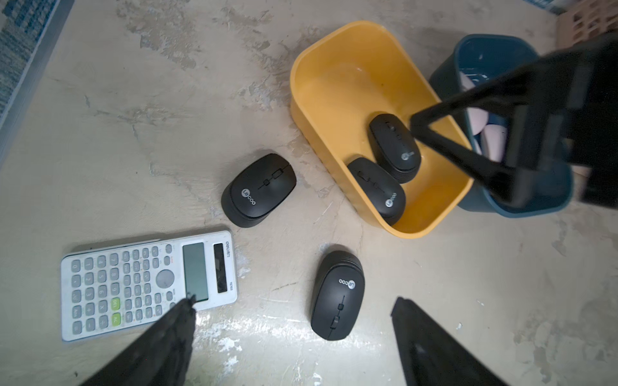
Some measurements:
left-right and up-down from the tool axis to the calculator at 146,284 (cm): left by 16.0 and down by 9.8
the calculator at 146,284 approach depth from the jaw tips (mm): 97
